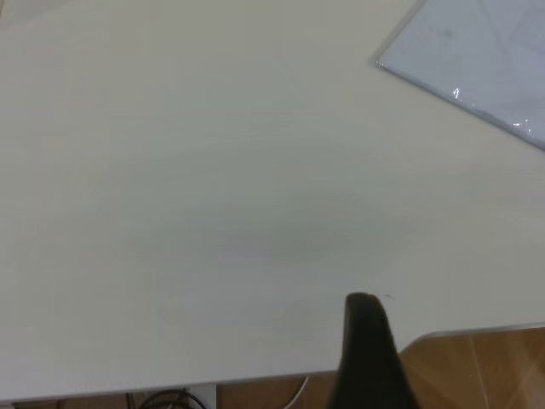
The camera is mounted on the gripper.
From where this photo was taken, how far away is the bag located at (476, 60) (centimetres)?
58.2 cm.
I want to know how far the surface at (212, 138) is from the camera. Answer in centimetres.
Estimated at 54.9 cm.
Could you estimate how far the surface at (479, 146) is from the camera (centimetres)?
The depth is 53.5 cm.
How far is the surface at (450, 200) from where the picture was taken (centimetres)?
About 50.8 cm.
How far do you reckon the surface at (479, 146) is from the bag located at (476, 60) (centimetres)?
Approximately 11.1 cm.
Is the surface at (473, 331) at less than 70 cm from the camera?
yep
